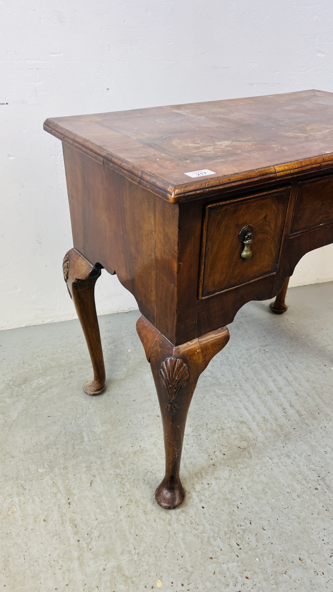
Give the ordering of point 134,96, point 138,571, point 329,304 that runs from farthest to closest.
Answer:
point 329,304, point 134,96, point 138,571

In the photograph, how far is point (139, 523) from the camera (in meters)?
1.16

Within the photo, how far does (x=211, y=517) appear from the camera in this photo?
3.87 feet

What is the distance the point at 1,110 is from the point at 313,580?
161cm

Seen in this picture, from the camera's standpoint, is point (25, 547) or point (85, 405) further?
point (85, 405)

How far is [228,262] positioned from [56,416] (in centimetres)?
86

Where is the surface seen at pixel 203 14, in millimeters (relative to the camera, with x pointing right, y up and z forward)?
(130, 994, 1628)

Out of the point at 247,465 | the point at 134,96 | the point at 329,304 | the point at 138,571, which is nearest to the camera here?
the point at 138,571

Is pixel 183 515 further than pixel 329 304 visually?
No

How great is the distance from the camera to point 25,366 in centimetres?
168

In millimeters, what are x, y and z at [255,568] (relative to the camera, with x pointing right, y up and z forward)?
(206, -633, 1072)

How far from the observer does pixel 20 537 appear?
3.68ft

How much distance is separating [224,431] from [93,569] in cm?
55

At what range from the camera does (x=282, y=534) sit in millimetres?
1146

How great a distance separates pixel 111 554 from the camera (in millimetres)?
1091

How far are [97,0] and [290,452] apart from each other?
1.54 meters

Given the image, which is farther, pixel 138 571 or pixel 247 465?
pixel 247 465

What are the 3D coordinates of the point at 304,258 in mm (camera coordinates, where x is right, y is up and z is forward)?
(655, 180, 2193)

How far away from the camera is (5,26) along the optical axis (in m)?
1.44

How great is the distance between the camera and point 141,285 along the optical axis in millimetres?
1001

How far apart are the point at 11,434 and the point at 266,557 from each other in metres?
0.80

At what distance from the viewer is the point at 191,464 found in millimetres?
1320

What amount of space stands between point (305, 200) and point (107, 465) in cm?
89
